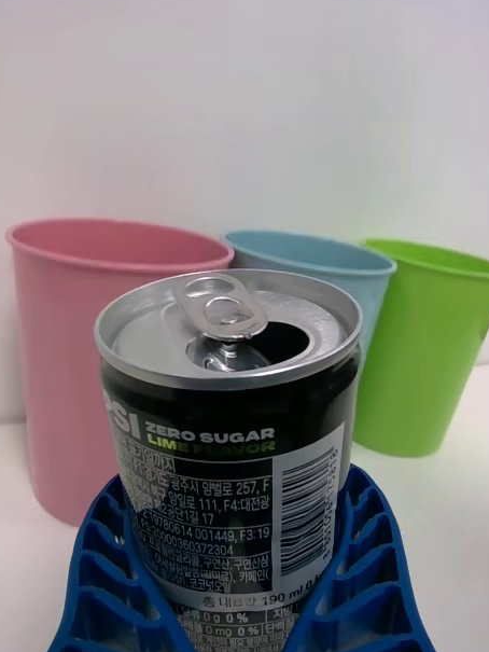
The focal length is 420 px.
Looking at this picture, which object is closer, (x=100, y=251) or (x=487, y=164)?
(x=100, y=251)

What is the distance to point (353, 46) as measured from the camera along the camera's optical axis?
44.2 cm

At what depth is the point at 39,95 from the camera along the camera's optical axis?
13.69 inches

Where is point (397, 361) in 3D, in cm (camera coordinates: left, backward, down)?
(-16.4, -45.1, 3.8)

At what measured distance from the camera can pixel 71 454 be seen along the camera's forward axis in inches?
12.43

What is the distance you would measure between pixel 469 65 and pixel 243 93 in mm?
300

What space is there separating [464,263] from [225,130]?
1.081ft

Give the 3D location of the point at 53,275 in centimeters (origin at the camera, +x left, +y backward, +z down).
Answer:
(11.9, -26.4, -3.2)

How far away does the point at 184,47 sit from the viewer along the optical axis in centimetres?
37.8

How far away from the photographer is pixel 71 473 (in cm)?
32.2

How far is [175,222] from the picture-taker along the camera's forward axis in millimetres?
435

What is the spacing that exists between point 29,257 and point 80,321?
0.168 ft

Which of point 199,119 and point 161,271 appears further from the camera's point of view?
point 199,119

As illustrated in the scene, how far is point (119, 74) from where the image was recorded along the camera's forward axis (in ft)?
1.199

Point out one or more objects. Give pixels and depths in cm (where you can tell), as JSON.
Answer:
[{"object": "light blue bin", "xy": [341, 280]}, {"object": "can", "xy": [232, 437]}, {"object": "pink bin", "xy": [73, 340], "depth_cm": 27.9}, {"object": "lime green bin", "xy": [428, 340], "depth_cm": 43.5}]

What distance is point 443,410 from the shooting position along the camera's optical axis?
0.476m

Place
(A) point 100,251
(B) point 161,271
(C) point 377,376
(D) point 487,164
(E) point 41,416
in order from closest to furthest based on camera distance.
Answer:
1. (B) point 161,271
2. (E) point 41,416
3. (A) point 100,251
4. (C) point 377,376
5. (D) point 487,164

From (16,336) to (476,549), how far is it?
47.6 centimetres
